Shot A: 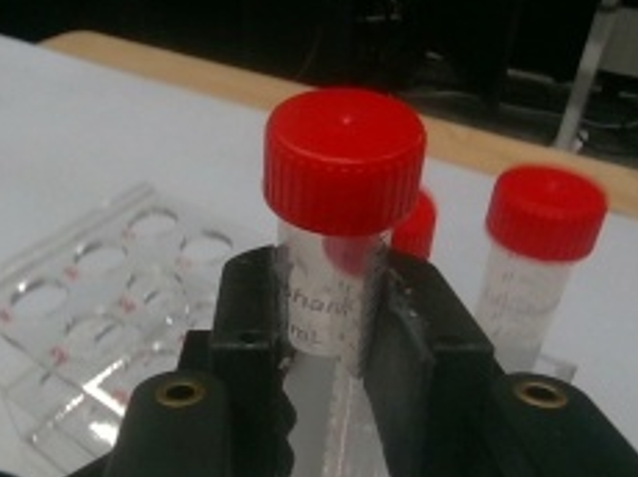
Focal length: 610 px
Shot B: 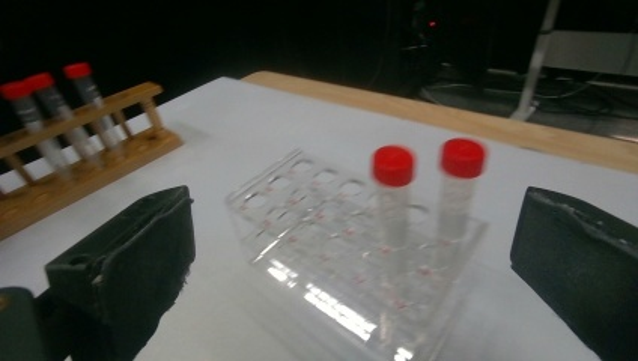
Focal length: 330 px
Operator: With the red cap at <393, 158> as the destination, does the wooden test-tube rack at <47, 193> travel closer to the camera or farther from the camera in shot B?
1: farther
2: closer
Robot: 2
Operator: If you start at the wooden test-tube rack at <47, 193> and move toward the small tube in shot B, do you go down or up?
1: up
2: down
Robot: 1
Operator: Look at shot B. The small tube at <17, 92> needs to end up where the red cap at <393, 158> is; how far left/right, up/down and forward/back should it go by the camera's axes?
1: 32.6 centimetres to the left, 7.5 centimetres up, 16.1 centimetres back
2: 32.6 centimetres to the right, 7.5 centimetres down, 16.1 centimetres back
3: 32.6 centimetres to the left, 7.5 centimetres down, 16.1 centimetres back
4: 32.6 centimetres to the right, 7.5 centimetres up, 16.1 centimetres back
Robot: 2
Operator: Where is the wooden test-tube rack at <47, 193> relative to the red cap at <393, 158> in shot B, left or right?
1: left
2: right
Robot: 1
